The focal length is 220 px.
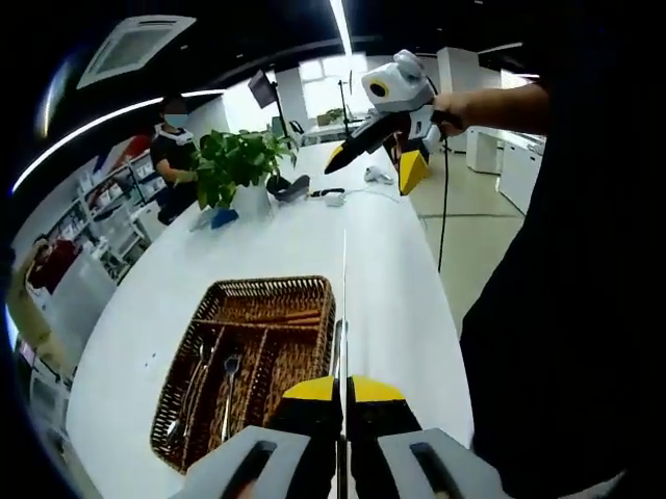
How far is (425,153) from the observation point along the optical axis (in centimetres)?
19.5

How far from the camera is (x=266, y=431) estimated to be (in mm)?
51

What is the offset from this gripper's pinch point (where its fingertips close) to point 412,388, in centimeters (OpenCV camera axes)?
(9.0, 10.4, 12.3)

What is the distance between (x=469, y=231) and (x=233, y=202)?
5.896ft

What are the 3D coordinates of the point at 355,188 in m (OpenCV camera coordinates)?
(0.034, -0.284, 0.738)

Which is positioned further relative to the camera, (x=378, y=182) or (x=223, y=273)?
(x=378, y=182)

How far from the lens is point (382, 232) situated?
0.516 meters

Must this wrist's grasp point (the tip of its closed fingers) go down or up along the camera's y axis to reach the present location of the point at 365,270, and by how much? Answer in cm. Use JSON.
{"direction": "up", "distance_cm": 4.8}

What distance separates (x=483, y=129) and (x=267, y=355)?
3.500 m

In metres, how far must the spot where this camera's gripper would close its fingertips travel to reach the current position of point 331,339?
0.199

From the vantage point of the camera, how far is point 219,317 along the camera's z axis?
373 millimetres

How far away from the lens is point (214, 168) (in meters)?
0.515

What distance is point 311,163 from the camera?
1115 mm

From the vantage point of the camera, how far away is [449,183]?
2457mm

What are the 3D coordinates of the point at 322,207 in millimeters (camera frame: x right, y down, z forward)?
(-74, -192, 661)

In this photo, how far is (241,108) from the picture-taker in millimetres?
3872

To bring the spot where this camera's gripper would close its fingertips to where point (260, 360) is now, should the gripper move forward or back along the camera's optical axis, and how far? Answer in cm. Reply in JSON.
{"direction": "forward", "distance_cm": 13.7}

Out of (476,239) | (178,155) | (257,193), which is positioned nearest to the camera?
(257,193)

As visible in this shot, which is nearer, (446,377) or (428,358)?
(446,377)

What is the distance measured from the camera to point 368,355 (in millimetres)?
296

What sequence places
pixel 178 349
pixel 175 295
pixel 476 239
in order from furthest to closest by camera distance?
pixel 476 239, pixel 175 295, pixel 178 349

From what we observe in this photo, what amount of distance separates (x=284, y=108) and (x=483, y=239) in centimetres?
520.0

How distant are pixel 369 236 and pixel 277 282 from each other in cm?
24.5

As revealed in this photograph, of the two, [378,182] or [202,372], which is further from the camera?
[378,182]

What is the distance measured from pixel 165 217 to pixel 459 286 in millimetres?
2145

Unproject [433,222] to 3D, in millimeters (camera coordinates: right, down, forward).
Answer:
(789, -419, 1842)

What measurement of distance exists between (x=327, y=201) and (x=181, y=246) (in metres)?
0.575
